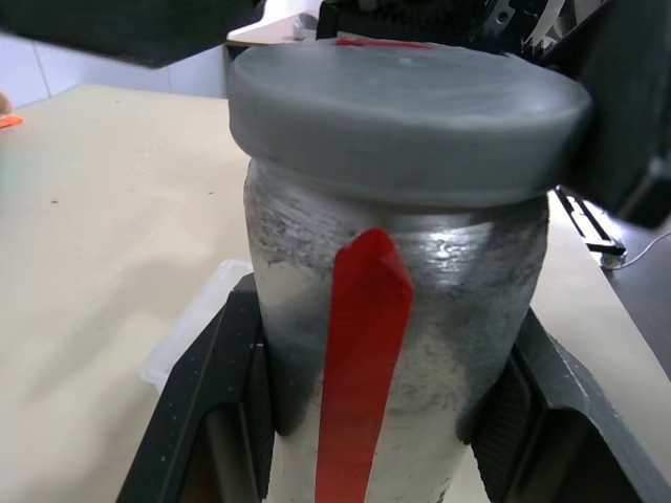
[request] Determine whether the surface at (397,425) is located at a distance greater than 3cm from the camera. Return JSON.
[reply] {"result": true}
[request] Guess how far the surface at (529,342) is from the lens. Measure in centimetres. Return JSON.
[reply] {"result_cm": 6.8}
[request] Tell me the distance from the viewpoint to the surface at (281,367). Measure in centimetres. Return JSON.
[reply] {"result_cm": 6.7}
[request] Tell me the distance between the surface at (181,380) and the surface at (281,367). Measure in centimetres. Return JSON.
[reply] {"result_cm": 1.5}
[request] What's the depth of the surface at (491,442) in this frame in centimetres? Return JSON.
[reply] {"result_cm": 7.0}
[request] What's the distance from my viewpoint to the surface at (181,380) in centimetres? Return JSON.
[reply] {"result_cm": 6.2}
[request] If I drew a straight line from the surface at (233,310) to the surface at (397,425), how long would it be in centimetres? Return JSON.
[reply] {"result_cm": 3.3}
